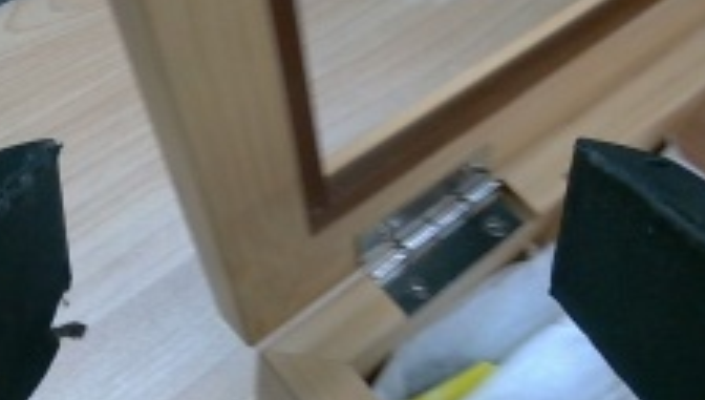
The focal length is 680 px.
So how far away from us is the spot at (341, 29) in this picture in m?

0.278 m.

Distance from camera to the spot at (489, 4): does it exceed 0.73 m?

No.

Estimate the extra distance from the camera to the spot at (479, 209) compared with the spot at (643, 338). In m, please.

0.077 m.

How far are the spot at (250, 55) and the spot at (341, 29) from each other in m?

0.189 m.

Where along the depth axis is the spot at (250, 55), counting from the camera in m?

0.096 m.

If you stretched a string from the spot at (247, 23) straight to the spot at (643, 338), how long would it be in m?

0.061 m.

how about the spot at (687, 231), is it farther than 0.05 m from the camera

Yes.

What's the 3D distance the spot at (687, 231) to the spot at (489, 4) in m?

0.243 m.

